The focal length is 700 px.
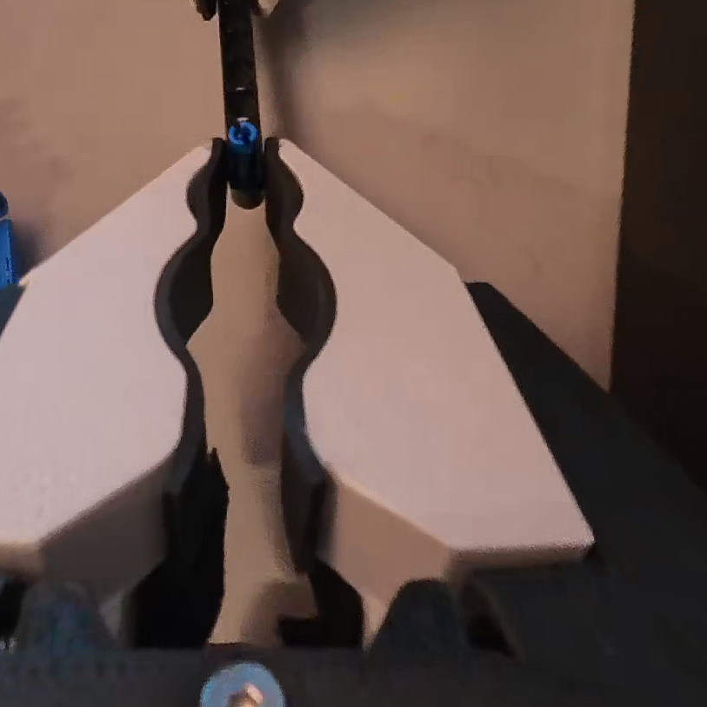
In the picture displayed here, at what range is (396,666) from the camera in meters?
0.058

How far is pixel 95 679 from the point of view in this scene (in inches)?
2.12

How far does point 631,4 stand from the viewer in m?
0.138

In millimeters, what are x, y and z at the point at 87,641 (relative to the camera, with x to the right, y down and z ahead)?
(-22, 22, 59)

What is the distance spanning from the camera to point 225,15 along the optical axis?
14.6cm

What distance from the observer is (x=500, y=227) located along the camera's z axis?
144 mm

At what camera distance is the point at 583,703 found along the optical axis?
0.058m

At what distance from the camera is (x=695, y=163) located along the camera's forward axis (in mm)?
121

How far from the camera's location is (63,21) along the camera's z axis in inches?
6.95

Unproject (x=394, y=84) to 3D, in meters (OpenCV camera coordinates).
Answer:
(0.008, -0.062, 0.150)

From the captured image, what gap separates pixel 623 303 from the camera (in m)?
0.132
